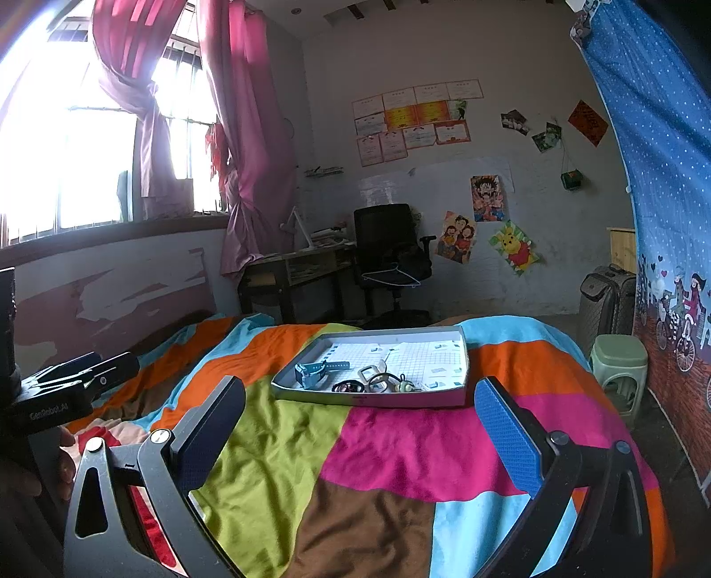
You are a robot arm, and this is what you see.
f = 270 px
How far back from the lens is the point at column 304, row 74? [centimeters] 209.7 centimetres.
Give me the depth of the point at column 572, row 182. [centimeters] 147.6 centimetres.
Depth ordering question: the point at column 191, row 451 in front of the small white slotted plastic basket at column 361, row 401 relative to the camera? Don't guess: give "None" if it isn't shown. None
